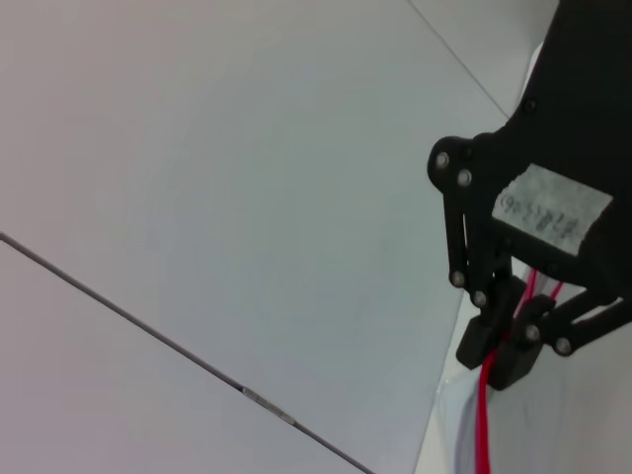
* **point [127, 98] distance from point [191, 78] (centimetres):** 4.8
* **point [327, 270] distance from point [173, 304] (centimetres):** 12.3
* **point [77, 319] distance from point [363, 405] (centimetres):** 21.2
